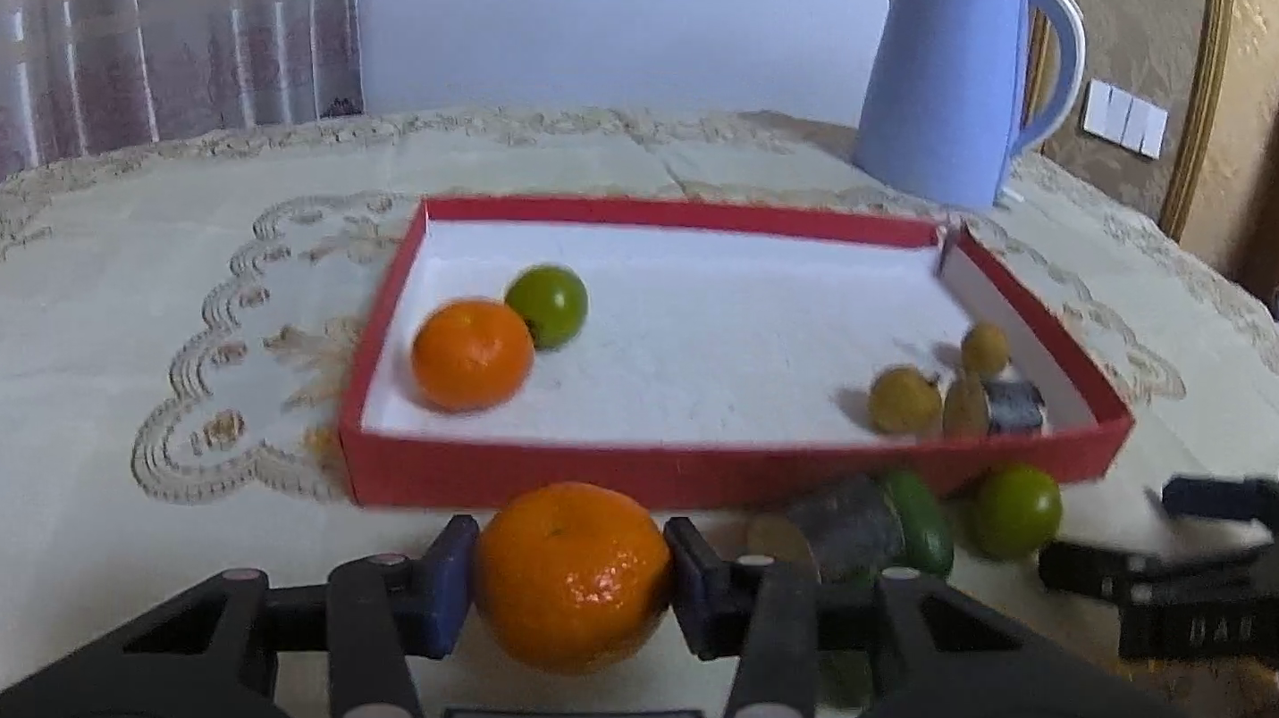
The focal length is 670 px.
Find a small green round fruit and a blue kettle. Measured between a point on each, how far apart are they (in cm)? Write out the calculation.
Small green round fruit: pixel (550, 296), depth ~ 26.5 cm
Blue kettle: pixel (942, 111), depth ~ 47.4 cm
Difference in the image plane ~ 37.3 cm
Depth difference = 47.4 - 26.5 = 20.9 cm
Distance = sqrt(difference in the image plane**2 + depth difference**2) = sqrt(37.3**2 + 20.9**2) = 42.8 cm
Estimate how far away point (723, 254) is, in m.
0.354
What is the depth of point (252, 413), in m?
0.239
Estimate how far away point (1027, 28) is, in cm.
42.6
